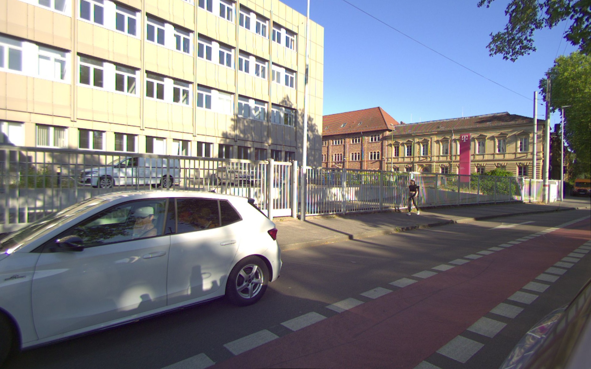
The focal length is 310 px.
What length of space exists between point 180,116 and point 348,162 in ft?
147

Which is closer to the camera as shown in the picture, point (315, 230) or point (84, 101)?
point (315, 230)

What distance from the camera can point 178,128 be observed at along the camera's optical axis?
1083 inches

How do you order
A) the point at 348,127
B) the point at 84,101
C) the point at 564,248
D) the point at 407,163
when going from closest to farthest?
1. the point at 564,248
2. the point at 84,101
3. the point at 407,163
4. the point at 348,127

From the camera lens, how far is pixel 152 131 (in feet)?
85.2

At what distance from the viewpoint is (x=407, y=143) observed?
57.8 meters

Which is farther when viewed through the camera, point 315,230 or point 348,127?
point 348,127

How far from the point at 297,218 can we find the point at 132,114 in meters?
20.2

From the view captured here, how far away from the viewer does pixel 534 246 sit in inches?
294

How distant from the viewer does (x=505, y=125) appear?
46744mm

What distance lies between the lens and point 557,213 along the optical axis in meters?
16.7

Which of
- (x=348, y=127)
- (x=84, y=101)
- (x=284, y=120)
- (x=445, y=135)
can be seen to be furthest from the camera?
(x=348, y=127)

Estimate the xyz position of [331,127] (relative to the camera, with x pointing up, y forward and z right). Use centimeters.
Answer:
(1188, 7101, 925)

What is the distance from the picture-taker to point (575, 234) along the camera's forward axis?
926 cm

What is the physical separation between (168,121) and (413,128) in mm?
46503

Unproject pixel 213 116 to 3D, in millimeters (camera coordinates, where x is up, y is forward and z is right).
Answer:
(6154, 30235, -7750)

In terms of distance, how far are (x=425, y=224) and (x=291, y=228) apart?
5380mm

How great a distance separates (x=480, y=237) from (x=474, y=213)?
708 cm

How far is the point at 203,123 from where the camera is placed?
29441 millimetres

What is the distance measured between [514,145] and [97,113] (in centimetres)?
5341

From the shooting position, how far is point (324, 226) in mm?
9799

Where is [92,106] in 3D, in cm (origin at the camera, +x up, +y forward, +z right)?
(533, 2286, -1492)

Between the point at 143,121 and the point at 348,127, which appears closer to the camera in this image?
the point at 143,121
